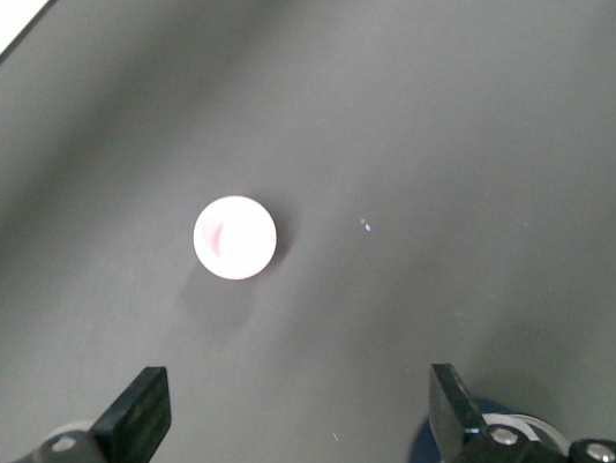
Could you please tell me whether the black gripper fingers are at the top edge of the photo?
No, they're at the bottom edge.

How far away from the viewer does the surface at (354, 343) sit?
about 51.7 cm

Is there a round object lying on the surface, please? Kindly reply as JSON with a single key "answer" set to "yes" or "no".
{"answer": "yes"}

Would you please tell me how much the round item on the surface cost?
Sorry, the photo can't show that.

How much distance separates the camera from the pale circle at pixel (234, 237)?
about 49.1 cm

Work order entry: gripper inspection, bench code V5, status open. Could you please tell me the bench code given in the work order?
V5

